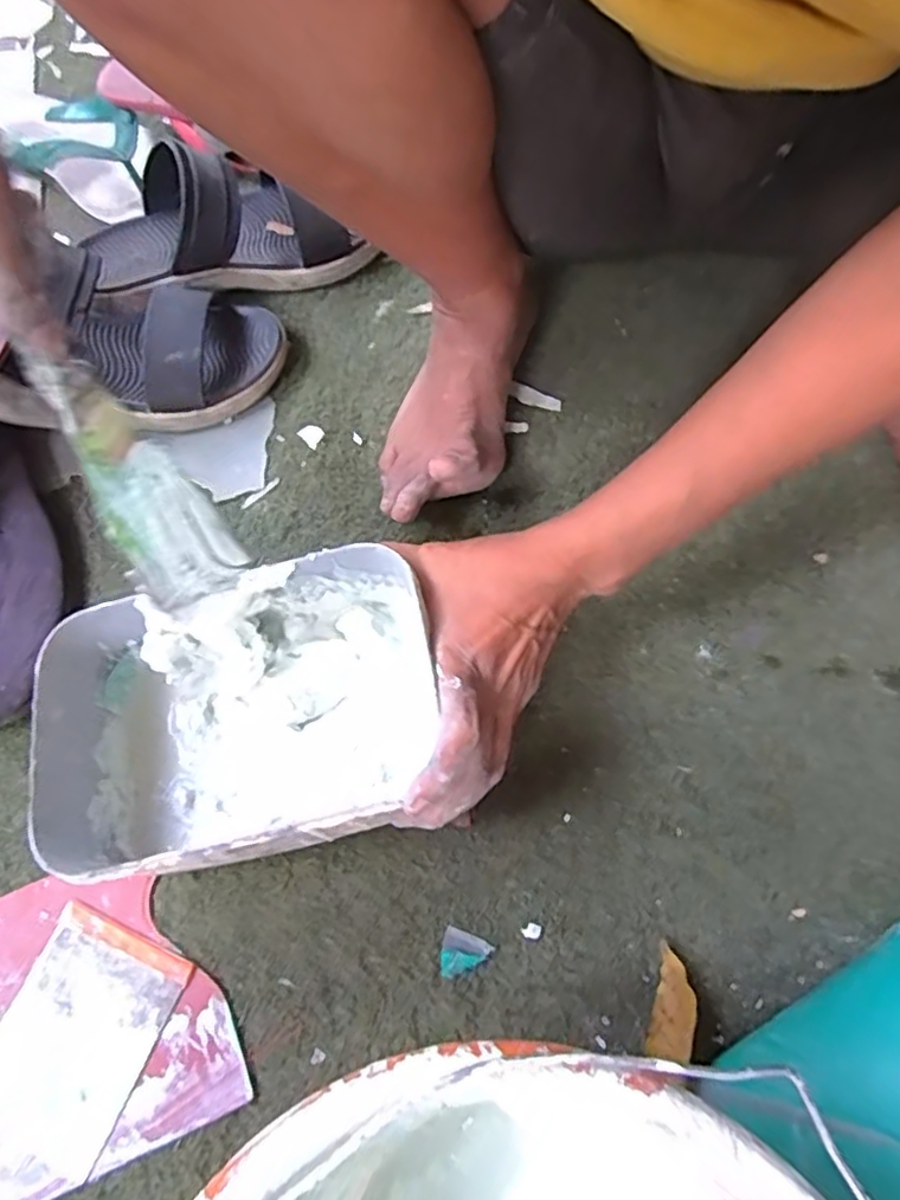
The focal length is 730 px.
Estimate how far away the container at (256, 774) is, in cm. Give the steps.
Opposite edges: (28, 764), (435, 673)
Real span ≈ 22.0 cm
Apparent span = √((435 − 28)² + (764 − 673)²) = 417 px
Depth = focal length × real span / apparent span = 730 × 22.0 / 417 = 38.5 cm
